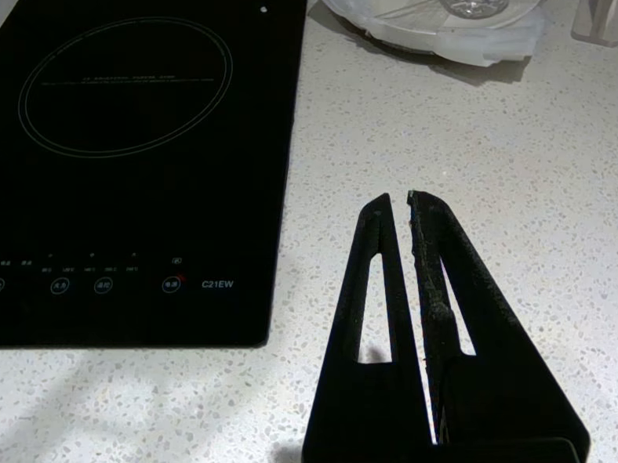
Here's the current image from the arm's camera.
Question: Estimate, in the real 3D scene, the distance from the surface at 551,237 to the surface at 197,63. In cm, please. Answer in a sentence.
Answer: The vector from the surface at 551,237 to the surface at 197,63 has a length of 34.9 centimetres.

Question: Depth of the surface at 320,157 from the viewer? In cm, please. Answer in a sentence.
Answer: The camera is separated from the surface at 320,157 by 40.9 centimetres.

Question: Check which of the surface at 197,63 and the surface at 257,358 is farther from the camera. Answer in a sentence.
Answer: Ranking the surface at 197,63 and the surface at 257,358 by depth, the farther comes out as the surface at 197,63.

